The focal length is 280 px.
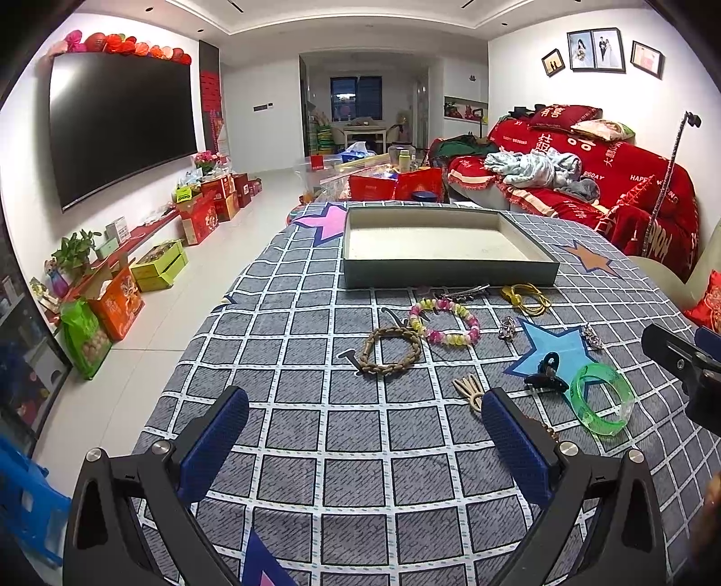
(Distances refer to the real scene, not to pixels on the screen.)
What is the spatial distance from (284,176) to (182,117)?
7.265ft

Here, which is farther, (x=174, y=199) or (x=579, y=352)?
(x=174, y=199)

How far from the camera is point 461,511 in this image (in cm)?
12.7

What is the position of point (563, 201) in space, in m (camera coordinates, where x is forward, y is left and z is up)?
(1.107, -1.050, 0.563)

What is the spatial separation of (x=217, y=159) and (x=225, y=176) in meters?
0.683

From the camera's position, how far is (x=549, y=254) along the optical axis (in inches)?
13.00

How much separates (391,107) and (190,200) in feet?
16.166

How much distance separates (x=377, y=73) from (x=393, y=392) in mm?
6535

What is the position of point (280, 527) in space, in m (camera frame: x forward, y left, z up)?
(0.121, 0.050, -0.129)

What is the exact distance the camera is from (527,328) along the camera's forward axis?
0.258 m

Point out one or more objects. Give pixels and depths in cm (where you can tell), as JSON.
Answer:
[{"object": "brown braided bracelet", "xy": [390, 349]}, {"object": "green bangle", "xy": [601, 400]}, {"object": "empty grey-green tray", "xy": [450, 273], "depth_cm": 31.3}, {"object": "wall TV", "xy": [117, 130]}, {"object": "yellow cord", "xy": [525, 297]}, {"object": "pink-yellow bead bracelet", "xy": [446, 321]}]

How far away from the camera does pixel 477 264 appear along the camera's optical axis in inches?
12.05

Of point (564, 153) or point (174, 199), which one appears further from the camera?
point (174, 199)

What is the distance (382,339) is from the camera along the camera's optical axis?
0.836 feet

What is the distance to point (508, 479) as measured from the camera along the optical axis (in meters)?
0.139

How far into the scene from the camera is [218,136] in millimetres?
2797

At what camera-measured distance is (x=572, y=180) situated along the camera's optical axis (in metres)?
1.296

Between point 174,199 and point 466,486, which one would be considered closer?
point 466,486
